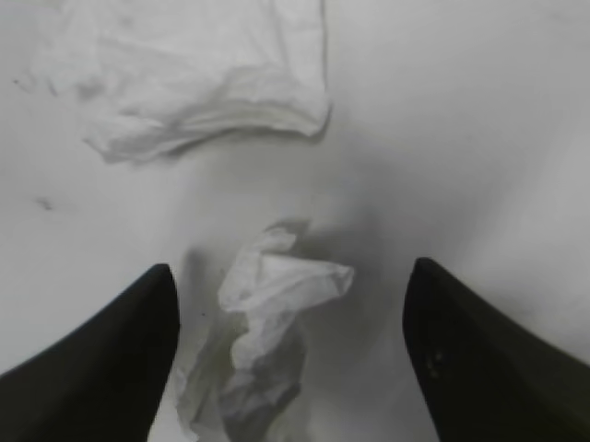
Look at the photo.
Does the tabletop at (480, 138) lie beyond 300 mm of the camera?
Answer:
no
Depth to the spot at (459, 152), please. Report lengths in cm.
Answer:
12.2
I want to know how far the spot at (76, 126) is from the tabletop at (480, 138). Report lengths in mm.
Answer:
112
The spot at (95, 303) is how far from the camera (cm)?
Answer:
14.3
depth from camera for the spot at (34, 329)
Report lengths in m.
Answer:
0.148
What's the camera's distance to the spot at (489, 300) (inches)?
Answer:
5.2
